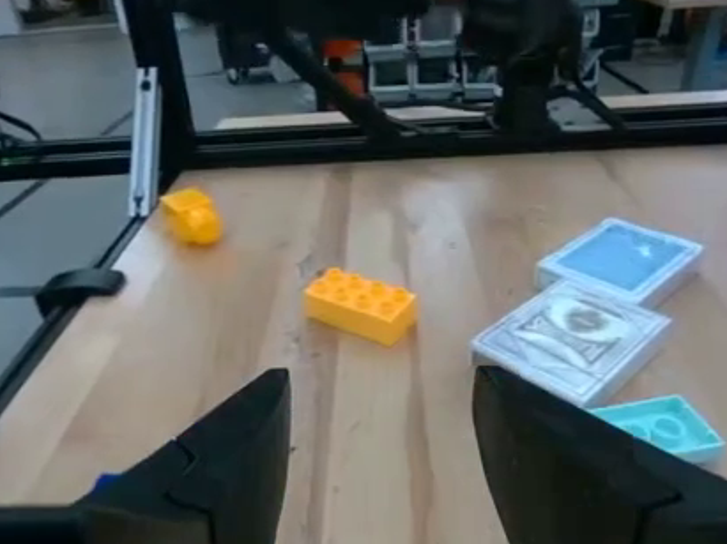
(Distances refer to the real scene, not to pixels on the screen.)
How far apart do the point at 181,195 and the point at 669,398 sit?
37.2 cm

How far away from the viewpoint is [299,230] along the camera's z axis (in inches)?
18.57

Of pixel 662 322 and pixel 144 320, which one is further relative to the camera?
pixel 144 320

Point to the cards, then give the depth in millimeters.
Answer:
(573, 331), 311 millimeters

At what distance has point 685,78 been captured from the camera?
8.081 ft

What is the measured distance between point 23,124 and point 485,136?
1.733 ft

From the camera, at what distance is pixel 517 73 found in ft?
1.851

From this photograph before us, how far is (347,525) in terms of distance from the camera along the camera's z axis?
236mm

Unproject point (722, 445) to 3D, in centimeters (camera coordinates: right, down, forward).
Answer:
(15.2, 7.5, 25.1)

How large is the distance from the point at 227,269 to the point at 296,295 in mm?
68

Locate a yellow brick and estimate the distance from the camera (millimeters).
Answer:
[359, 302], 338 millimeters

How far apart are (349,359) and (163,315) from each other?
0.135 metres

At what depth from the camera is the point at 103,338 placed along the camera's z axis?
1.165ft

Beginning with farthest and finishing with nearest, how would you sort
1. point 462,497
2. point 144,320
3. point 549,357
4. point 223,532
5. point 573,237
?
point 573,237 > point 144,320 > point 549,357 > point 462,497 > point 223,532

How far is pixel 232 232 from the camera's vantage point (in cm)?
47.5

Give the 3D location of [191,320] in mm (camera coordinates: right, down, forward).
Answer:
(-112, 32, 367)

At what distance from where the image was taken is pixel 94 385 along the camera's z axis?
0.315 meters

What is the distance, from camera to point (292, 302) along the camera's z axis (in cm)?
38.0

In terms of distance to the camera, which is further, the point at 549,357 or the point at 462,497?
the point at 549,357
